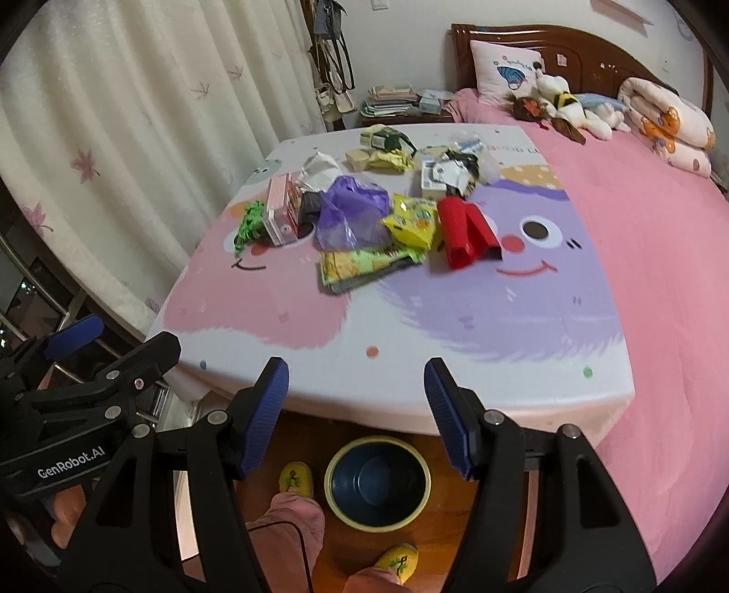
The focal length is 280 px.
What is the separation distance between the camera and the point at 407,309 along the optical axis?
0.29m

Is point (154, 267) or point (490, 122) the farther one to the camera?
point (490, 122)

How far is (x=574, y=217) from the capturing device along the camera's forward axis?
0.32 meters

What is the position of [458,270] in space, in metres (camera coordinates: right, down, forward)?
(0.116, -0.019, 0.308)

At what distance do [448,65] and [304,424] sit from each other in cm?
187.1

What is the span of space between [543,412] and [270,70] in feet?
3.51

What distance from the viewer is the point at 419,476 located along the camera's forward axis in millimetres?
520

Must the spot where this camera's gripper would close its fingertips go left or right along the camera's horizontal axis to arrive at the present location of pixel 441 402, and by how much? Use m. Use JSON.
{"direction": "right", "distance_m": 0.029}

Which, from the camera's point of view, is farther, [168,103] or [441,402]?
[168,103]

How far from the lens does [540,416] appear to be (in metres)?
0.21

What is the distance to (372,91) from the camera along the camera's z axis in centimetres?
127.6

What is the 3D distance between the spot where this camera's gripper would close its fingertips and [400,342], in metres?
0.15

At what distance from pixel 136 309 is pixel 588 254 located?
69.4cm

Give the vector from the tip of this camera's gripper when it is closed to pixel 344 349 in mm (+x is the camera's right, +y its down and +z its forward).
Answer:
(-14, 27, 149)

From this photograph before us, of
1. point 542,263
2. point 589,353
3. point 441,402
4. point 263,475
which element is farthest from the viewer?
point 263,475

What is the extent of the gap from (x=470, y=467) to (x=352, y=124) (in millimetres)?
1734

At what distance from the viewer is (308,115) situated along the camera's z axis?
40.28 inches

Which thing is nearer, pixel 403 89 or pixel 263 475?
pixel 263 475

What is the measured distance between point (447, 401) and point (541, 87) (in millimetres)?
1503

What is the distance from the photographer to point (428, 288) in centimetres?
30.2

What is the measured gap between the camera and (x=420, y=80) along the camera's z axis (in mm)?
1273

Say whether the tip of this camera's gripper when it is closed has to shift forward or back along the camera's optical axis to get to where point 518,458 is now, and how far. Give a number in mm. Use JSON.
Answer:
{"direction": "back", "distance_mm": 74}

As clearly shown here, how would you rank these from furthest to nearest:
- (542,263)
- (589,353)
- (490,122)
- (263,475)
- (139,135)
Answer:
(490,122), (263,475), (139,135), (542,263), (589,353)

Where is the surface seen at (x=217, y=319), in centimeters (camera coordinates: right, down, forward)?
(-18.8, 4.4, 34.1)

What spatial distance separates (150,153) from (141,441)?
574mm

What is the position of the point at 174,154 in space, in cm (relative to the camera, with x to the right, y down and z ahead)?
(-40.2, -29.0, 46.9)

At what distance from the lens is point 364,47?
3.763ft
